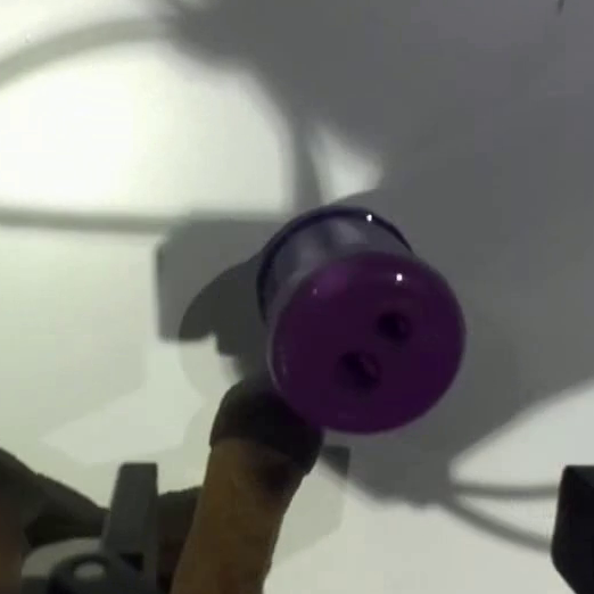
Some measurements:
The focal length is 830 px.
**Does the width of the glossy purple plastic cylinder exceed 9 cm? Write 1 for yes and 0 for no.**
0

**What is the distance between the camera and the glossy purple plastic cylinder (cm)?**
18.3 cm

